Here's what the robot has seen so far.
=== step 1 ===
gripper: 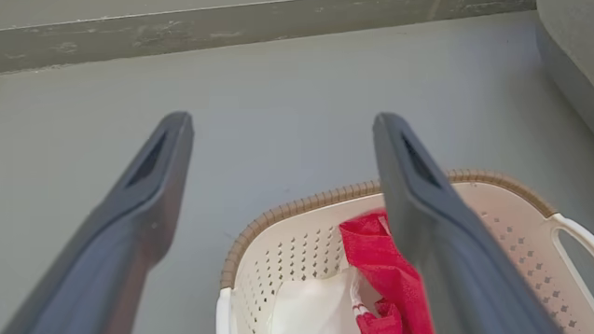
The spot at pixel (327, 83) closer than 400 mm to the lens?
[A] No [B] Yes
A
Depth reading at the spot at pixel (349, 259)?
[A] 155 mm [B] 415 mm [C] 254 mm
B
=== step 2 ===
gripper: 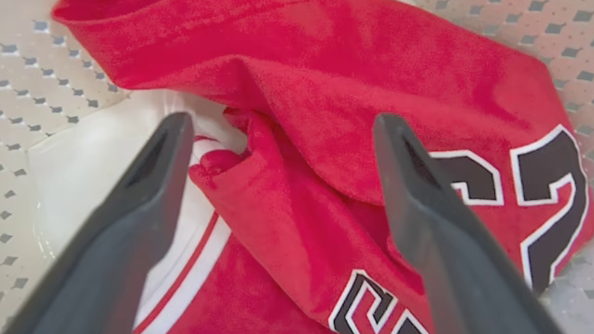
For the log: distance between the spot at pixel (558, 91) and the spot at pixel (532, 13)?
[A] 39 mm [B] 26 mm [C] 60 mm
A
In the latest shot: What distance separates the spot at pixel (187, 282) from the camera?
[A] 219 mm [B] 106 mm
A
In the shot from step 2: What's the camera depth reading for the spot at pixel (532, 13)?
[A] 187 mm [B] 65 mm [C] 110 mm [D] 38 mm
A
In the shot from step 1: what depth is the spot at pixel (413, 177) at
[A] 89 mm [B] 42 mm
A
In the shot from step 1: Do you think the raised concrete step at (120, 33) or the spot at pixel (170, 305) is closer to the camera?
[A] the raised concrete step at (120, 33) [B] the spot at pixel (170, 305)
B
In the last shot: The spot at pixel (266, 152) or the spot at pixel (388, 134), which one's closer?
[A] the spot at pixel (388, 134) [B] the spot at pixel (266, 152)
A
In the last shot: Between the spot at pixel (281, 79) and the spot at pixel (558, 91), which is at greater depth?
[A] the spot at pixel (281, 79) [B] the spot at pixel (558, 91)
B
